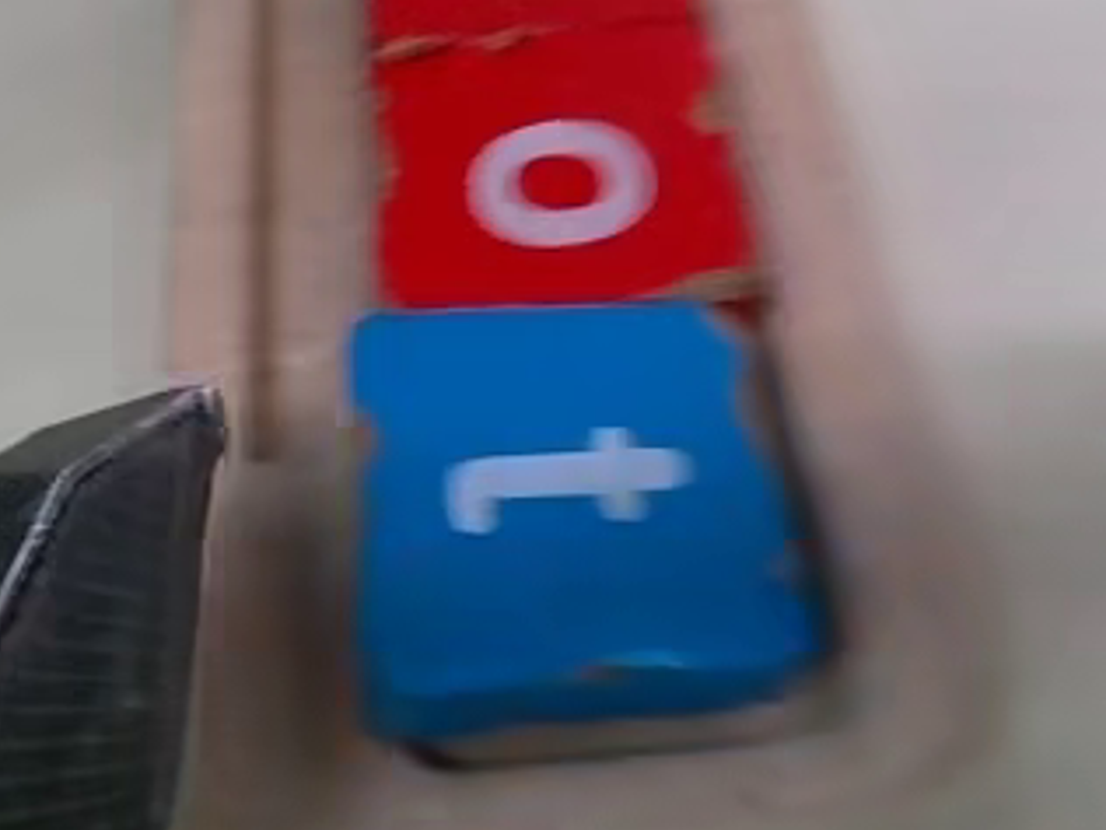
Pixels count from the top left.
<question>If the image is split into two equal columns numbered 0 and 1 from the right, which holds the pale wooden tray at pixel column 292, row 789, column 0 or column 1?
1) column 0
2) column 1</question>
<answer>2</answer>
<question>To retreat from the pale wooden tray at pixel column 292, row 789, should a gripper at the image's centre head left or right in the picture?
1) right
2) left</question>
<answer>1</answer>
